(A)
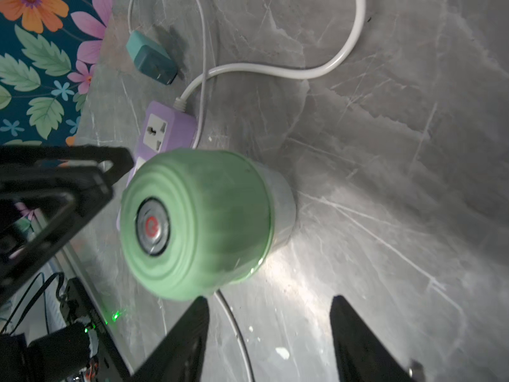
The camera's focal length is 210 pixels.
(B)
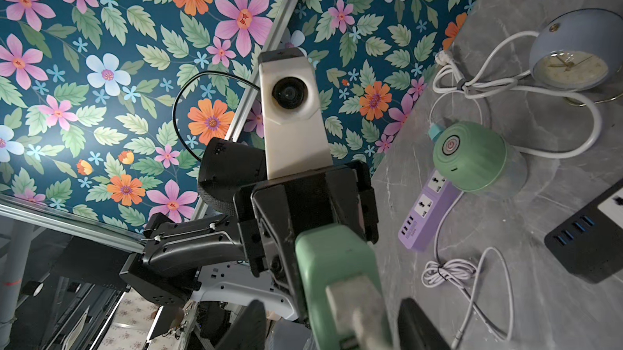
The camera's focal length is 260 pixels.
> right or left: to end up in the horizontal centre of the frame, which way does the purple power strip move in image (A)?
Right.
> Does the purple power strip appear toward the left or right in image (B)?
Right.
